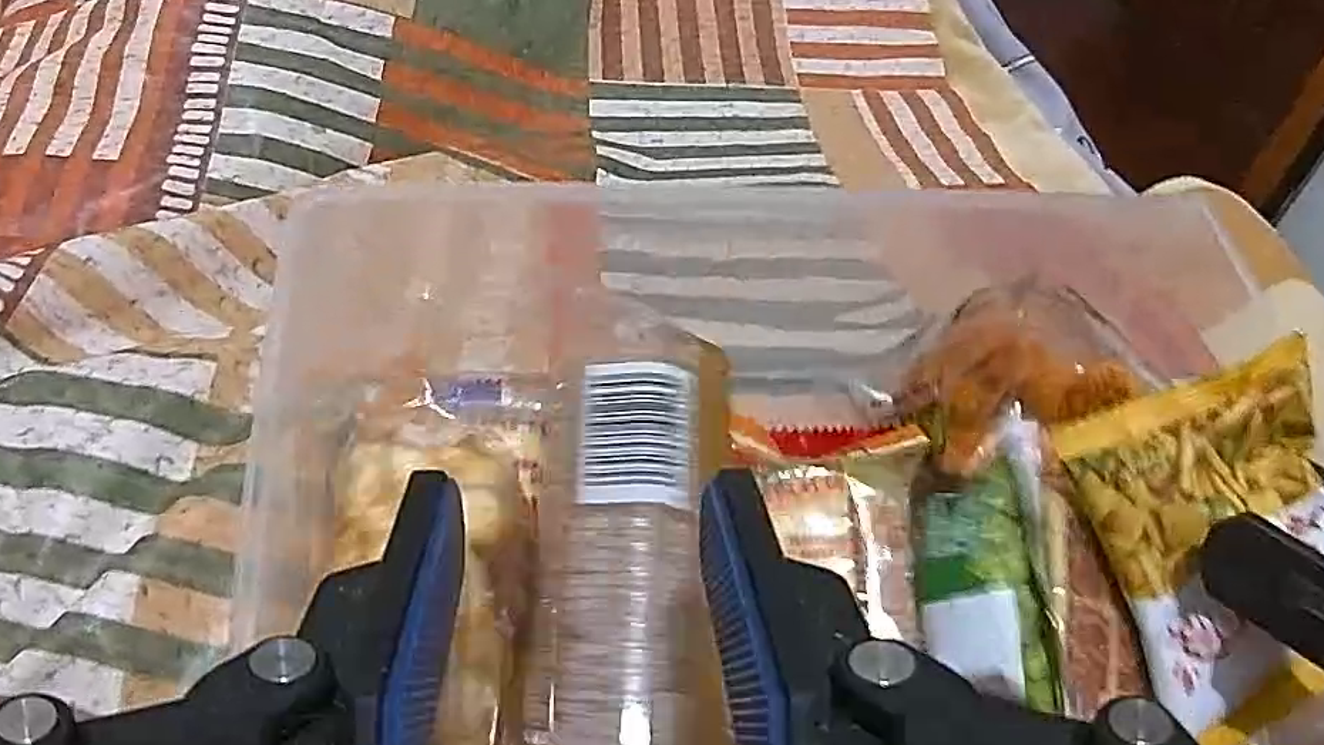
[request] For a 10 mm opening, is the barcode label at 637,430 narrow enough? Write 1 for yes and 0 for no.
[reply] 0
[request] How much distance separates the camera from the barcode label at 637,430? Report lengths in mm. Number only.
[reply] 171
